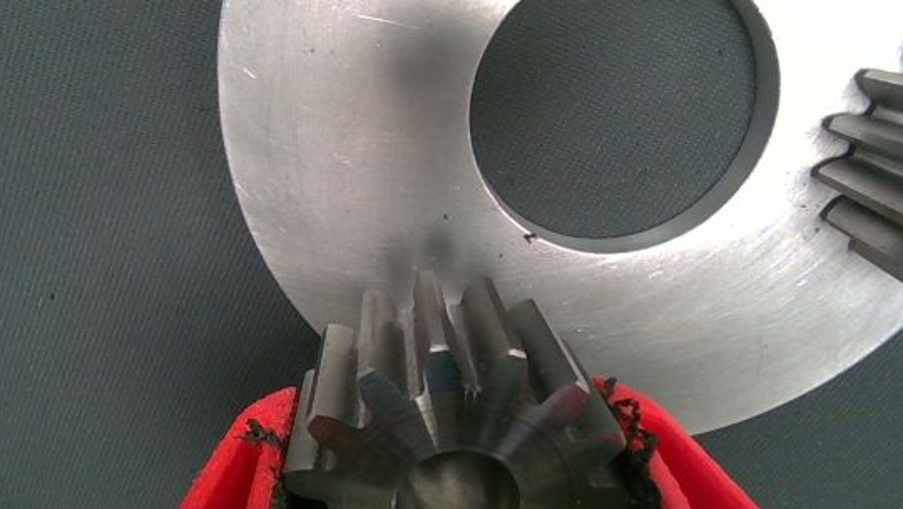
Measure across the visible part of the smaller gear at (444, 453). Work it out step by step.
Physical size ~ 4.1 cm
Edges: (294, 424), (621, 488)
Apparent size = sqrt((621 - 294)**2 + (488 - 424)**2) = 333 px
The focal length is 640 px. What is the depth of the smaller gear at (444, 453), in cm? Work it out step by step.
Distance = focal length * physical size / apparent size = 640 * 4.1 / 333 = 7.9 cm
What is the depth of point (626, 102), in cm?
11.3
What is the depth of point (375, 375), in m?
0.075
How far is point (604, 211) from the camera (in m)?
0.120
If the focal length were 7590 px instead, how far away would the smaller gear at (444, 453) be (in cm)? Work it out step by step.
Distance = focal length * physical size / apparent size = 7590 * 4.1 / 333 = 93.5 cm
